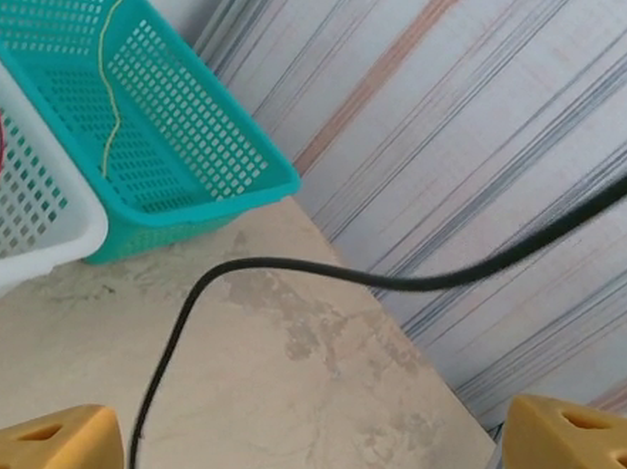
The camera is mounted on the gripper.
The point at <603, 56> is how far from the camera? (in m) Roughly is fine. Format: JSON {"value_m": 0.65}
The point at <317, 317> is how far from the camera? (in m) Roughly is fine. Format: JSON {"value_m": 0.65}
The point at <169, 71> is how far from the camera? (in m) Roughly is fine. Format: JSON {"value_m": 0.67}
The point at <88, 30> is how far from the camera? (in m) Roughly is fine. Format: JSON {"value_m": 0.66}
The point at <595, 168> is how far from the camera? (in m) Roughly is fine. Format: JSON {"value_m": 0.67}
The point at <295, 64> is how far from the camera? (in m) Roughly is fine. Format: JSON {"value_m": 0.85}
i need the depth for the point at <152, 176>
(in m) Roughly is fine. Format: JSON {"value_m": 0.63}
